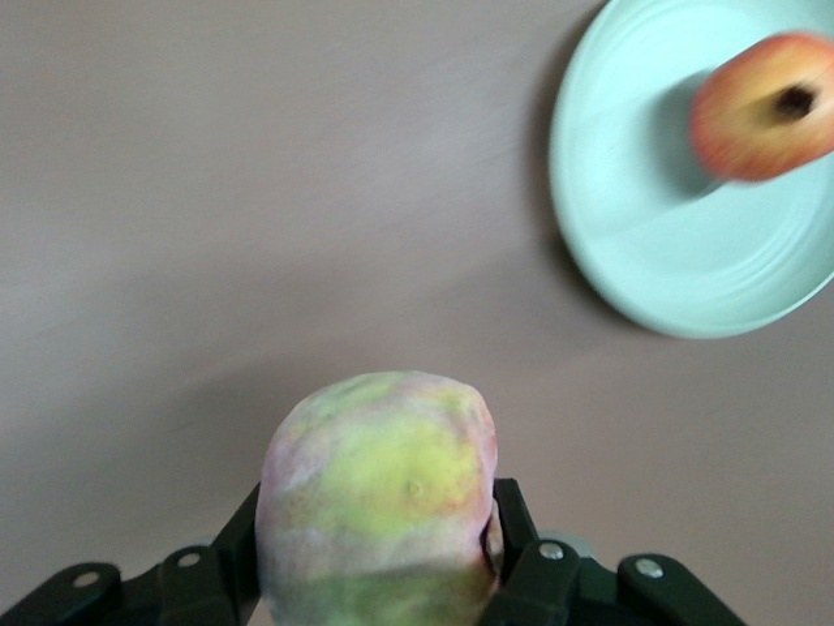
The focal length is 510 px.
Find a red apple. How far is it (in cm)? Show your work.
Pixel: (762, 110)
Edge pixels: (761, 42), (761, 180)
Span in the image = 180 - 42 = 138 px
Actual span: about 7.3 cm
Distance = focal length * actual span / span in the image = 510 * 7.3 / 138 = 27.0 cm
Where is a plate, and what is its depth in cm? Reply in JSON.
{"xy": [696, 257], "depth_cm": 33.1}
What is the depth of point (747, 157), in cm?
28.0
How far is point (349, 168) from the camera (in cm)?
29.1
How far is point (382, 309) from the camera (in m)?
0.31
